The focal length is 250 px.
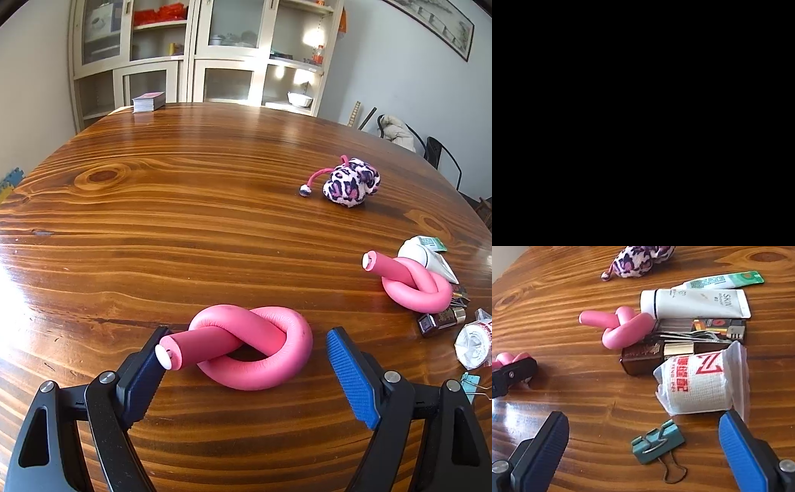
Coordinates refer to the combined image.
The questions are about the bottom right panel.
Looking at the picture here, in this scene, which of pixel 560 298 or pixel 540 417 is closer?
pixel 540 417

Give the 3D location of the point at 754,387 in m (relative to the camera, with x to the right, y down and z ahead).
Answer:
(0.079, 0.014, 0.169)

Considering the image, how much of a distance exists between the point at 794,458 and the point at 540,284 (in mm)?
462

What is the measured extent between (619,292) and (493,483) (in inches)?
10.84

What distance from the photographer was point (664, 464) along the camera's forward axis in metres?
0.16

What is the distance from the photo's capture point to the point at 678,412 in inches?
6.25

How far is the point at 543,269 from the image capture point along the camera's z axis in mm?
478

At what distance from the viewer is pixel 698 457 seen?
0.15 meters

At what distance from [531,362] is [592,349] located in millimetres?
63

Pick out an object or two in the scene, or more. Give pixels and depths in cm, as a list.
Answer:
- teal binder clip (659, 444): 15.5 cm
- green-and-white tube (725, 280): 24.0 cm
- black flat pack (700, 327): 20.7 cm
- white tube (694, 304): 21.9 cm

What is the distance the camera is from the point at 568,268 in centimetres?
42.7

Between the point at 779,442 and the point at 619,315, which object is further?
the point at 619,315

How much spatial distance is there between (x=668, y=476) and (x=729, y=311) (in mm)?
146

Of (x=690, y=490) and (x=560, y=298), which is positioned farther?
(x=560, y=298)

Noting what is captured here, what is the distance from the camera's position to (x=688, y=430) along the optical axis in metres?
0.17

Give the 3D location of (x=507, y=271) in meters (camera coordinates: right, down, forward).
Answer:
(-0.382, -0.265, 0.601)

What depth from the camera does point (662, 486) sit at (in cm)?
14.8

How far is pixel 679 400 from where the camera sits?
153 mm
